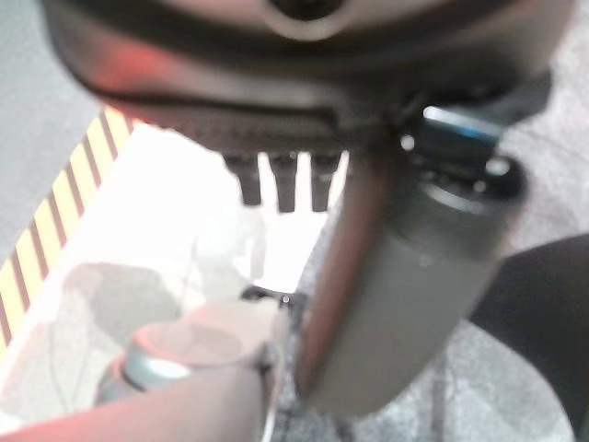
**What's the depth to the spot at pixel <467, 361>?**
Approx. 51.2 cm

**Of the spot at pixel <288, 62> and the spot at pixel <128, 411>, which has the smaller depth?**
The spot at pixel <288, 62>

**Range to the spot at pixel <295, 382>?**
Approx. 10.3 cm

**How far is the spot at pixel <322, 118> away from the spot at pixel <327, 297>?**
Approx. 4.4 cm

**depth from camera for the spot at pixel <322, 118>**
Approx. 5.3 cm

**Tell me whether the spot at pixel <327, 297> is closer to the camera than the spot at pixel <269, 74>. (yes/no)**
No

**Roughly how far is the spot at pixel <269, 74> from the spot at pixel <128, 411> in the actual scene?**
Approx. 11.5 cm

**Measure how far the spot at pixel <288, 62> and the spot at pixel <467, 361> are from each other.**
Approx. 61.3 cm

